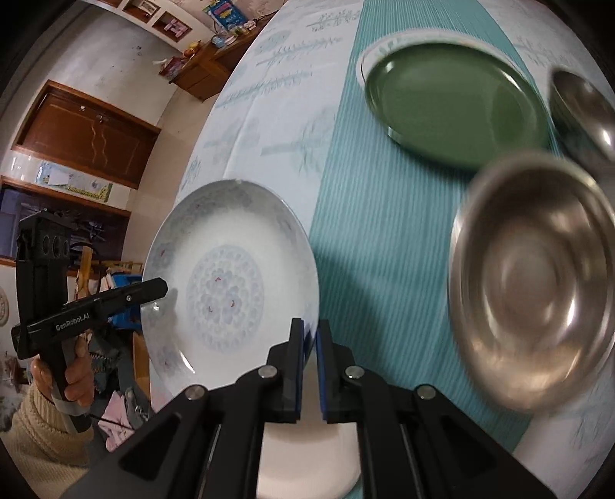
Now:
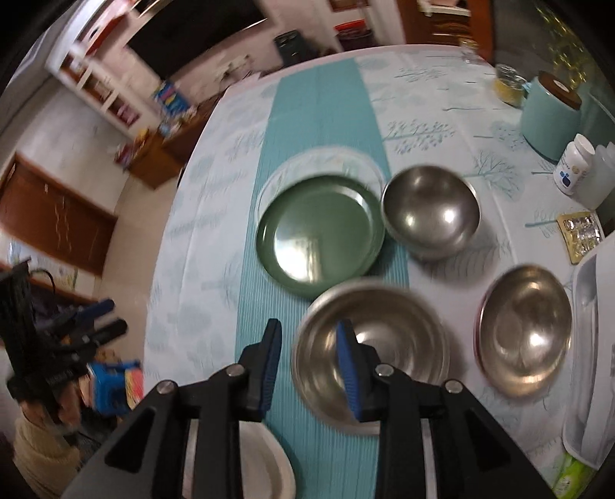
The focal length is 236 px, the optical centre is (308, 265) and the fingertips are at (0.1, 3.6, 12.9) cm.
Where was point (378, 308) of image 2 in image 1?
[543, 210]
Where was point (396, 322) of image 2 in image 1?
[562, 235]
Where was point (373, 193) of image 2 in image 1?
[528, 79]
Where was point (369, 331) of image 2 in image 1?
[526, 245]
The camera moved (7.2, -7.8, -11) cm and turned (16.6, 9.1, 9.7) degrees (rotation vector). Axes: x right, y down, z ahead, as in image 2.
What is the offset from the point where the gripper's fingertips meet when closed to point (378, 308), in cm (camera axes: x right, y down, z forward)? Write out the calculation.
Match in image 1: (543, 210)
Lens distortion: too large to triangulate
Depth by eye: about 22.9 cm
Right of the camera: about 7.1 cm
Down from the camera: about 4.5 cm
From the fingertips = (right, down, depth) - fingertips = (7.1, 4.5, 22.9) - (0.1, 3.6, 12.9) = (7.0, 0.9, 10.0) cm
Between the fingers? no
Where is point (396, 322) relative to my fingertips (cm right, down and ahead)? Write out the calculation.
Match in image 1: (562, 235)
Lens distortion: too large to triangulate
Depth by eye: about 22.6 cm
Right of the camera: about 9.0 cm
Down from the camera: about 5.9 cm
From the fingertips = (right, down, depth) - fingertips = (9.0, 5.9, 22.6) - (0.1, 3.6, 12.9) = (8.9, 2.3, 9.7) cm
Between the fingers? no
